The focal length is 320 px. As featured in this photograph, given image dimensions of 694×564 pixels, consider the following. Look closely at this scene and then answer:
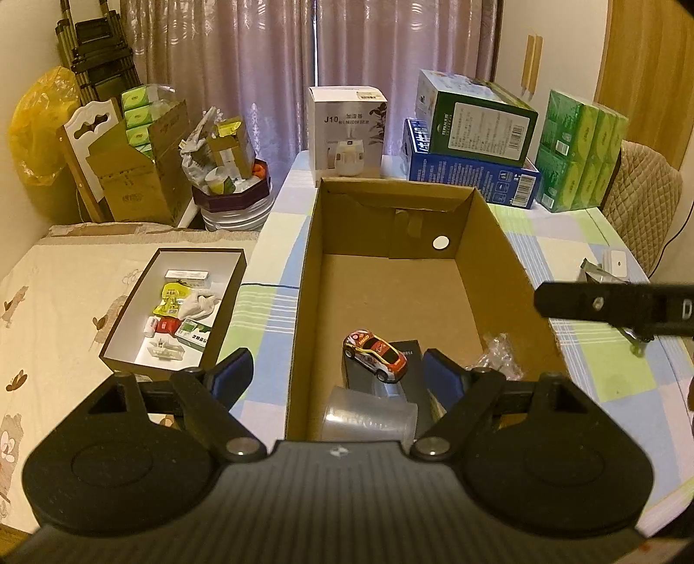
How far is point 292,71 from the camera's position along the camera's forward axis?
132.1 centimetres

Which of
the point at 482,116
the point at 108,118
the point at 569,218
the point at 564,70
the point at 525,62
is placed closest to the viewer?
the point at 482,116

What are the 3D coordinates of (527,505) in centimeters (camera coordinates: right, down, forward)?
(3.2, 4.0, 3.8)

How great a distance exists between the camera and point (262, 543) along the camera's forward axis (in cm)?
3.5

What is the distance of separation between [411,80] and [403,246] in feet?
4.112

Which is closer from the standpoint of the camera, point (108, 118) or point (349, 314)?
point (349, 314)

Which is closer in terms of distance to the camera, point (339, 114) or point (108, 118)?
point (339, 114)

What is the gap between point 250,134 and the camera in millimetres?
1537

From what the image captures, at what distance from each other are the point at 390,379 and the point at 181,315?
601 mm

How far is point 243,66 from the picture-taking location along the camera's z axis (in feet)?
4.249

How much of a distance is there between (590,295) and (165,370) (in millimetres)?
597

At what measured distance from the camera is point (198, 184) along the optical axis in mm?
1033

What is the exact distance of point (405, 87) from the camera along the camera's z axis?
1345mm

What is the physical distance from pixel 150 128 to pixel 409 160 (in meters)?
0.822

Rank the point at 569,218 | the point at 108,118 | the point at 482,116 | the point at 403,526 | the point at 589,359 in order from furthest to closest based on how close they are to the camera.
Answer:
the point at 108,118 → the point at 569,218 → the point at 482,116 → the point at 589,359 → the point at 403,526

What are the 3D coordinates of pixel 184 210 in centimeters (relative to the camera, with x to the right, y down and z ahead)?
(-60.3, -25.2, 114.8)

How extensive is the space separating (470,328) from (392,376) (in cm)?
17.2

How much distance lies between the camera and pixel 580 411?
0.210 ft

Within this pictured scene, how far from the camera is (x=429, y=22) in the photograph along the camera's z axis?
3.568ft

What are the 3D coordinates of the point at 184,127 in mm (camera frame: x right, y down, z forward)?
(-623, -592, 1096)

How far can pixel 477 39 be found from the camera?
1.068 meters

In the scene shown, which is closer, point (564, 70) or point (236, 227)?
point (564, 70)

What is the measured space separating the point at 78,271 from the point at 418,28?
5.602ft
